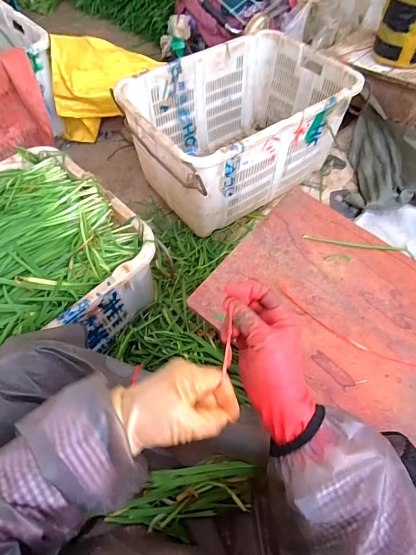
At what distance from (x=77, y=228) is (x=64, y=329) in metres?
0.23

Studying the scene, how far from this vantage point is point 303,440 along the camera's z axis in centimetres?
30.7

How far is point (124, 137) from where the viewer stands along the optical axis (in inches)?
56.62

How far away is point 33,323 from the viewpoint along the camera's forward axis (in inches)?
22.31

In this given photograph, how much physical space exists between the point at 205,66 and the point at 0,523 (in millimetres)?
1338

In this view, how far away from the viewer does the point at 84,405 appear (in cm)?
30.6

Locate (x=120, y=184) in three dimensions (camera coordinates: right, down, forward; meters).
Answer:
(-0.341, -0.362, 1.296)

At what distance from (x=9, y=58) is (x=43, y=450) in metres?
1.19

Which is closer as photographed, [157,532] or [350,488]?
[350,488]

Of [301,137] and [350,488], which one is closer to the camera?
[350,488]

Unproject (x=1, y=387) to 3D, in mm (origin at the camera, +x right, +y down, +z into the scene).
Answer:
(-234, 125, 376)

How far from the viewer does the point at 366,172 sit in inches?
50.94

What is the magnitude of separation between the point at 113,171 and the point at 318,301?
1.03m

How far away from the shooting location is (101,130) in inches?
56.85

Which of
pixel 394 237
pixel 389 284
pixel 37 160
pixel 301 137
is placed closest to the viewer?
pixel 389 284

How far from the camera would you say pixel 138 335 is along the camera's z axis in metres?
0.77

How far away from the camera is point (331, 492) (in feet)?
0.98

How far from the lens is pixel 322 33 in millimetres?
1408

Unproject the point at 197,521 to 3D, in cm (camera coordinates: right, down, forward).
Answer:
(-1.3, 30.8, 41.9)

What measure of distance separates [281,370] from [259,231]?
1.380ft

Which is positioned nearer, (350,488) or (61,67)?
(350,488)

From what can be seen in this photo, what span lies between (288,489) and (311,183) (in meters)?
1.19

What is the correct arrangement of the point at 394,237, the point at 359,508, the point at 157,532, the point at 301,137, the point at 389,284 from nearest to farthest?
the point at 359,508 → the point at 157,532 → the point at 389,284 → the point at 301,137 → the point at 394,237
